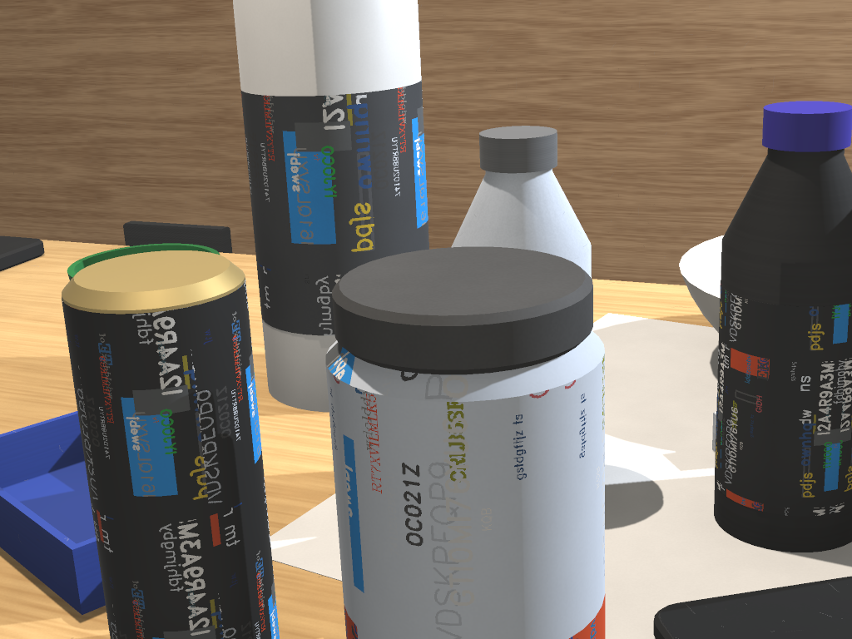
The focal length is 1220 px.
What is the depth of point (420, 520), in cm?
30.3
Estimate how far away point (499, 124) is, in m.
3.000
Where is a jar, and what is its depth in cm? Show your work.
Position in the image: (468, 446)
Opposite edges: (332, 442), (604, 442)
Span in the image = 604 - 332 = 272 px
True span: about 7.1 cm
Distance from the camera = focal length * true span / span in the image = 1220 * 7.1 / 272 = 31.8 cm
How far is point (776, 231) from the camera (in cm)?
42.2
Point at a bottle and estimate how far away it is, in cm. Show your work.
Position in the image: (789, 340)
Opposite edges: (782, 102), (782, 551)
Span in the image = 551 - 102 = 449 px
True span: about 16.3 cm
Distance from the camera = focal length * true span / span in the image = 1220 * 16.3 / 449 = 44.3 cm
